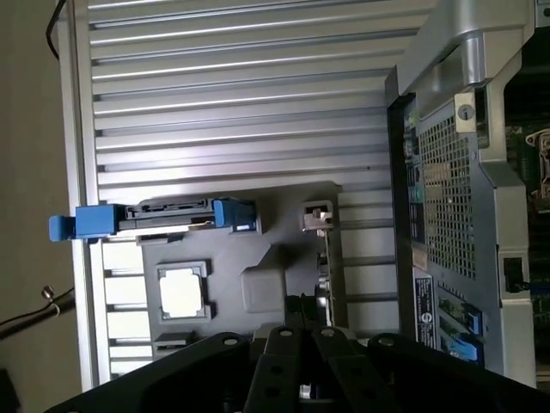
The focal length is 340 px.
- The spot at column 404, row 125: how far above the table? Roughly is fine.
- 20 millimetres
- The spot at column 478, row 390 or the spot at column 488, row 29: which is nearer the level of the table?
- the spot at column 488, row 29
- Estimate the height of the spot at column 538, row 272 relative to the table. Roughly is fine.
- 15 millimetres
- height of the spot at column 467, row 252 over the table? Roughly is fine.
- 130 millimetres
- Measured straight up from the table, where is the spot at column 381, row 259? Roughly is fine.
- 0 millimetres
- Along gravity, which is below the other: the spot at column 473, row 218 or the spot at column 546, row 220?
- the spot at column 546, row 220
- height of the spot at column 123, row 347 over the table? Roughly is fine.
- 0 millimetres
